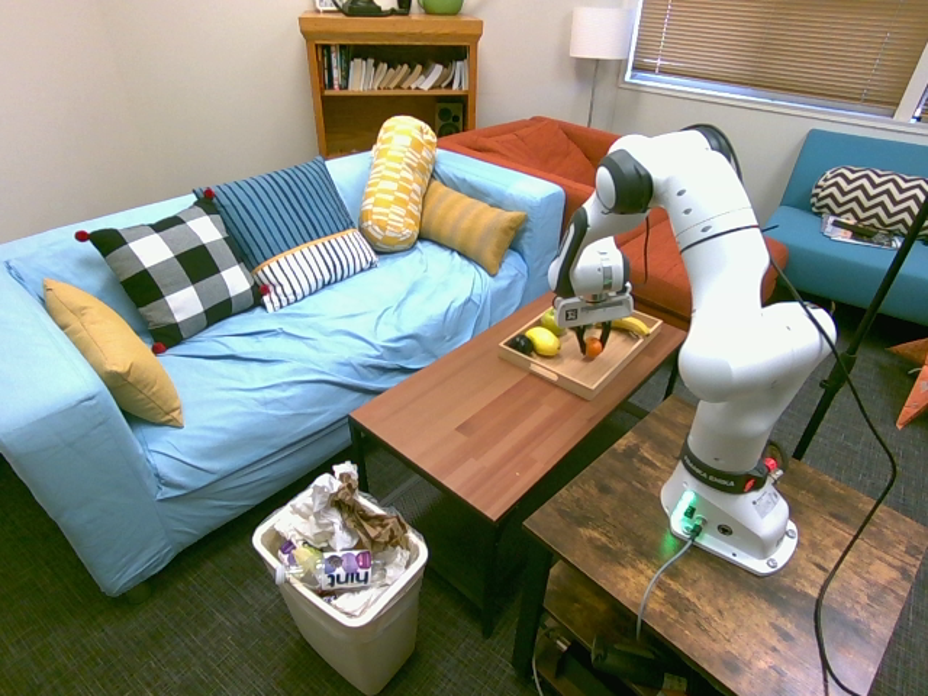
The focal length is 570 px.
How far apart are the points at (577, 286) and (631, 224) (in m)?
0.205
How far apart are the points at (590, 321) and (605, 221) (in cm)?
39.4
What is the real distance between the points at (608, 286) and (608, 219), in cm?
21.2
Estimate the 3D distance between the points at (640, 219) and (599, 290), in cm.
22.6
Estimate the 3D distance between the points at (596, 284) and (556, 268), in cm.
9.6
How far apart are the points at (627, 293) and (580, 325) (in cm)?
13.9
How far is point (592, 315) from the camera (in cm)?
144.4
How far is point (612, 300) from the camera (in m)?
1.429
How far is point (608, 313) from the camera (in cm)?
144.8
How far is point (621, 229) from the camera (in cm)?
111.3
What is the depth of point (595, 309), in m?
1.439
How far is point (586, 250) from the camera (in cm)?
117.3
